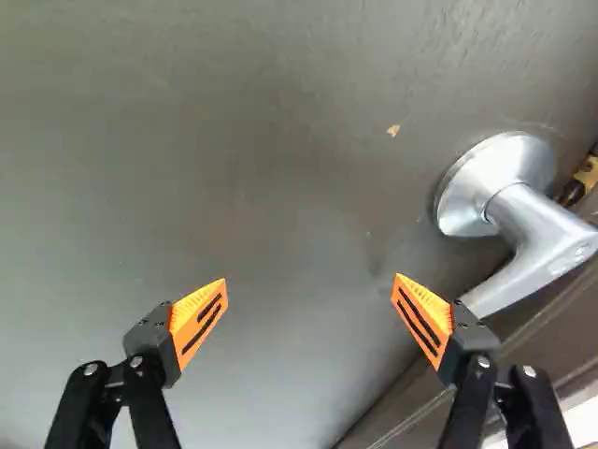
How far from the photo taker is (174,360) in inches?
4.65

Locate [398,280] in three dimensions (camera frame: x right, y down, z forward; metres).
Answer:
(0.071, 0.037, 0.174)

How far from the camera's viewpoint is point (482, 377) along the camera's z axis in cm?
9.7

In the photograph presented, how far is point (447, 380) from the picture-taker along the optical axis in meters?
0.116

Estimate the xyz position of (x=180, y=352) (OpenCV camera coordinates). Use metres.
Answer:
(-0.071, 0.067, 0.125)

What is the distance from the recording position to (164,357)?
112 millimetres

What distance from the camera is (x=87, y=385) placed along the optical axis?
9.2cm

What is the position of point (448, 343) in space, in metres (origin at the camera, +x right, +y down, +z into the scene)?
(0.074, 0.058, 0.116)

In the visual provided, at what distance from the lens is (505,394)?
101 mm

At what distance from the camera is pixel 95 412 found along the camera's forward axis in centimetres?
9.0

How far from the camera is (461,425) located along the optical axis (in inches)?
3.16

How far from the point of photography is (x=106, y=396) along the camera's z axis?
10.0cm
